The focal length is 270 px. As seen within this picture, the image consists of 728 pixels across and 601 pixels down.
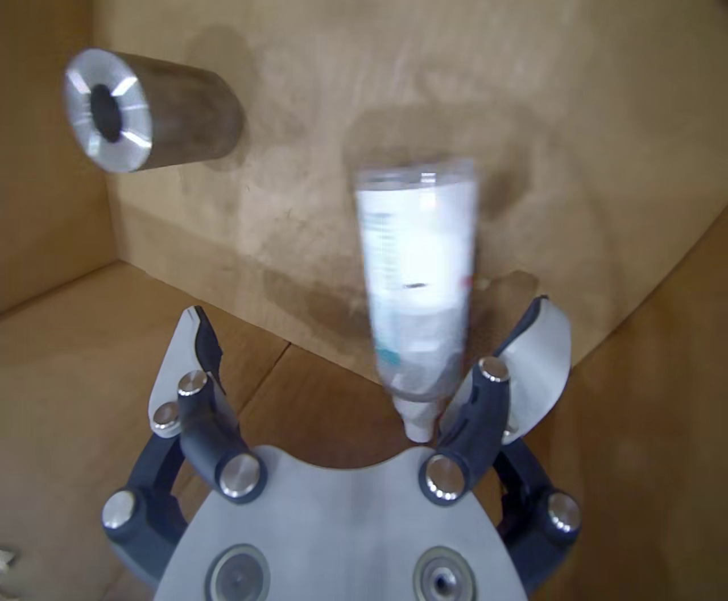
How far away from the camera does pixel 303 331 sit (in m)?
0.169

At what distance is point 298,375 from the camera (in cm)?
16.2

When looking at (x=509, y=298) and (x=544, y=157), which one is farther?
(x=509, y=298)

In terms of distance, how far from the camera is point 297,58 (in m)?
0.102

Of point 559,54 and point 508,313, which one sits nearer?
point 559,54

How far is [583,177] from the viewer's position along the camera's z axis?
0.304ft

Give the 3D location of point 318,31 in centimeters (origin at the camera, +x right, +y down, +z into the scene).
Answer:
(-1.3, -9.3, 9.5)

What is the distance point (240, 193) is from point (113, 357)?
0.347ft

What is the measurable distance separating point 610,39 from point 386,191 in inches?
3.35

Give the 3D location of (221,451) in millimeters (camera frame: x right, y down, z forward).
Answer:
(-32, 40, 63)

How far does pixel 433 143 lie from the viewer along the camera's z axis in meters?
0.102

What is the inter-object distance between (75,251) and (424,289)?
0.223m

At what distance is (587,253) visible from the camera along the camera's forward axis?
0.342 ft

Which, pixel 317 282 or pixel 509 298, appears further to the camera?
pixel 317 282

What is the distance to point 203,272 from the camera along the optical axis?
0.169 m

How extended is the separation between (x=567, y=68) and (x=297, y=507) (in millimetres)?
144

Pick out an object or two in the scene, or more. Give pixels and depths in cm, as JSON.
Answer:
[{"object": "steel cylinder", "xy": [152, 112], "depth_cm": 8.5}, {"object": "white tube", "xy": [419, 274], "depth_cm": 9.2}]

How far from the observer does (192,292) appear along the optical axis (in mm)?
180
